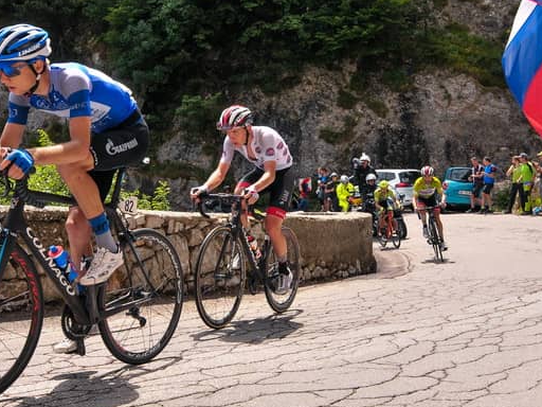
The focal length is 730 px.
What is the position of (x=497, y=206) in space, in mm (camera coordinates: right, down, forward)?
(9219, 96, 29588)

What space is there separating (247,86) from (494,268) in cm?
2481

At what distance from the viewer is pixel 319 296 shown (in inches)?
342

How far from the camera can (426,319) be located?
22.0ft

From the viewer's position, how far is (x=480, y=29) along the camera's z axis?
118 feet

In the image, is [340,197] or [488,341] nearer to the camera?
[488,341]

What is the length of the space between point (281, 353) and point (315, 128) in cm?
2828

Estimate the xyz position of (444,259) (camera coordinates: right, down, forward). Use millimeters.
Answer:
(2938, 936, 12371)

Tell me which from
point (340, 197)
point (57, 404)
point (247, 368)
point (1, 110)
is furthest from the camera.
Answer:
point (1, 110)

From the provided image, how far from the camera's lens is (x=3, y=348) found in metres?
4.26

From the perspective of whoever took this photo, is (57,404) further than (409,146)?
No

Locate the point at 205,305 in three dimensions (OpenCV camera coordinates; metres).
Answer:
(-0.58, 0.91, 6.62)

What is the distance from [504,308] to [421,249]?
7.58m

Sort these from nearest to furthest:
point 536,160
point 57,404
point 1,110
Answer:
point 57,404
point 536,160
point 1,110

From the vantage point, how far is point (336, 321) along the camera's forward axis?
678 cm

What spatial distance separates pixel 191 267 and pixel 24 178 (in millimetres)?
3990

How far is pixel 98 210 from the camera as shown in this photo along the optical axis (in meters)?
4.78

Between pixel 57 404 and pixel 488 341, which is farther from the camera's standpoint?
pixel 488 341

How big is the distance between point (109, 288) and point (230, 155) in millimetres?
2237

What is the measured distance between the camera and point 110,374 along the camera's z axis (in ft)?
15.6

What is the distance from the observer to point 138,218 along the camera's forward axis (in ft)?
24.7

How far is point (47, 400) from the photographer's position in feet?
13.5

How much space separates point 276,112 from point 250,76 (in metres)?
2.19
